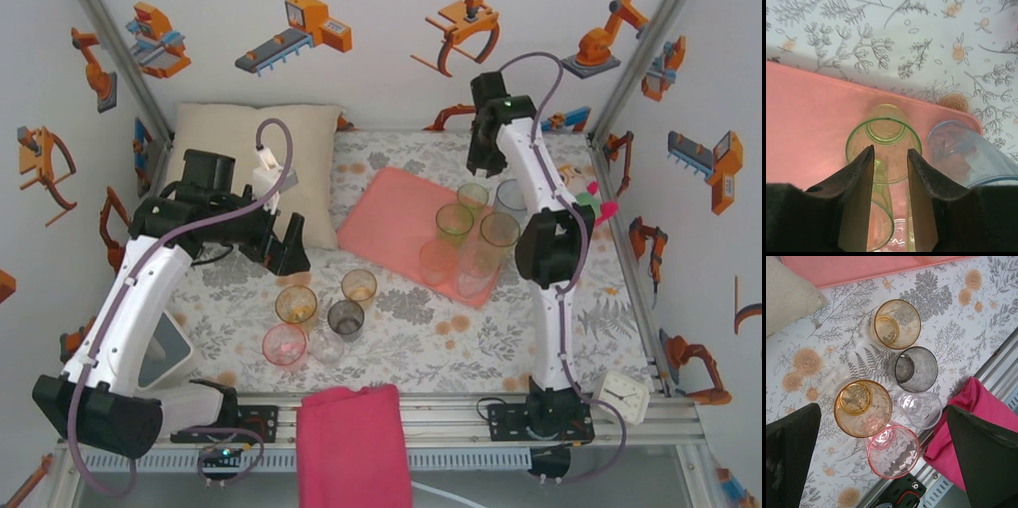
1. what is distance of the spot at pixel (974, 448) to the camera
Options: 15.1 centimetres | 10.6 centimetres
10.6 centimetres
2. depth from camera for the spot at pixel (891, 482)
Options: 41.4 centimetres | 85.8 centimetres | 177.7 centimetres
41.4 centimetres
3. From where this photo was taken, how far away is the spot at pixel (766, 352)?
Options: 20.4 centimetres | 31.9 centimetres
31.9 centimetres
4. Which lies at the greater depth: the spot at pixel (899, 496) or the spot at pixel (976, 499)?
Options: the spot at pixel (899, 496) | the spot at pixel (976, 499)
the spot at pixel (899, 496)
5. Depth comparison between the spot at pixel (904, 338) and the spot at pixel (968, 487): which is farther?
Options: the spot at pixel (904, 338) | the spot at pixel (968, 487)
the spot at pixel (904, 338)
